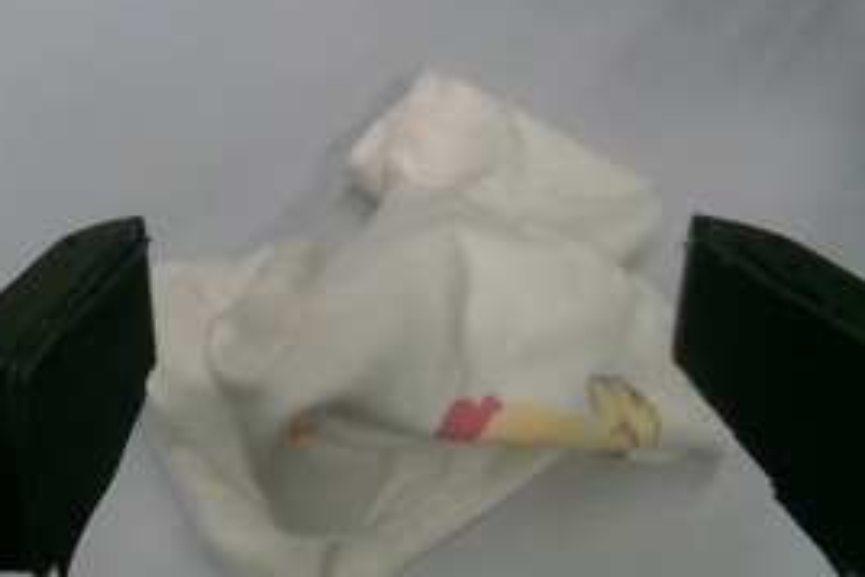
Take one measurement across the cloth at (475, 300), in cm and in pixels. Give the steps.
Real size ≈ 20.9 cm
Edge pixels: (155, 429), (658, 228)
Size in the image = √((658 - 155)² + (429 - 228)²) = 542 px
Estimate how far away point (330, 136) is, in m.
0.313
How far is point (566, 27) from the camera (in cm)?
34.7
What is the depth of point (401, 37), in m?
0.339
